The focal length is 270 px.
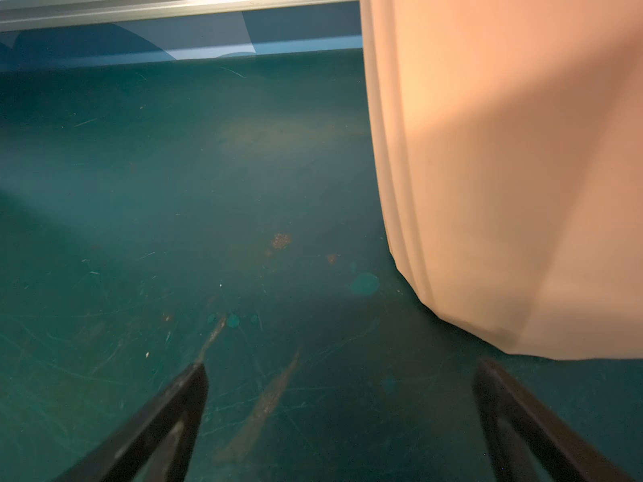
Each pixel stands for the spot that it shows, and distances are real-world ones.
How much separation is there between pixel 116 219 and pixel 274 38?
29.2 cm

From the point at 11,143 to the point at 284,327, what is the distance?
15.09 inches

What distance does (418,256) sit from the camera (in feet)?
0.403

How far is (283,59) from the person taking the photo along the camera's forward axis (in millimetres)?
359

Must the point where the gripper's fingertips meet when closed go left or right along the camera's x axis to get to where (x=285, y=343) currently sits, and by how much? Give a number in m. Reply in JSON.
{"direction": "left", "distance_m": 0.023}

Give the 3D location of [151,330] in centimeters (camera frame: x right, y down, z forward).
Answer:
(-10.7, 5.2, 17.6)

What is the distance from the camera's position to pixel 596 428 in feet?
0.423

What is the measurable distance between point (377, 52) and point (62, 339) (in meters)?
0.234

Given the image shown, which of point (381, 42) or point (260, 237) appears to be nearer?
point (381, 42)

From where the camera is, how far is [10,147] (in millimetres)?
302

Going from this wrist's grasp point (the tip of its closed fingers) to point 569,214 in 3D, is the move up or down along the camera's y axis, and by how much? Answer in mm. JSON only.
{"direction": "up", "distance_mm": 50}

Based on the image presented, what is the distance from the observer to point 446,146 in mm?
67

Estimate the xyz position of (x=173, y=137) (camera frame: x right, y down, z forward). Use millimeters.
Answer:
(-158, -104, 287)

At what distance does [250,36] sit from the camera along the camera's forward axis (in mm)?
356

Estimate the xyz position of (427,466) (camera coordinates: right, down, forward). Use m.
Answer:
(0.049, 0.097, 0.129)

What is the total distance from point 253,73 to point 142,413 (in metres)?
0.371

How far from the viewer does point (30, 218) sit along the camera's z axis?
24.0 cm

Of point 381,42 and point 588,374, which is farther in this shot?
point 588,374

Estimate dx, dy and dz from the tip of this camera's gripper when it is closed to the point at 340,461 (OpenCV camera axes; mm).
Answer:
(7, 53, 36)

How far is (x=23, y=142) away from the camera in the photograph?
306mm

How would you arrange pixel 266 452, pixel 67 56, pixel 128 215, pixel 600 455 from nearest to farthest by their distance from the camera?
pixel 600 455 → pixel 266 452 → pixel 128 215 → pixel 67 56

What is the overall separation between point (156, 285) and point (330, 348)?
127 mm

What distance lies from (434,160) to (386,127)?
0.024 m

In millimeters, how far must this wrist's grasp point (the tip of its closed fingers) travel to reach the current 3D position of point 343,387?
61

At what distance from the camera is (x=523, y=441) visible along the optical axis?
0.069m

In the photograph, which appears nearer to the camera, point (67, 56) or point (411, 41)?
point (411, 41)

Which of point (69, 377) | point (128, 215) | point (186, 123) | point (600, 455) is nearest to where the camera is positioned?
point (600, 455)
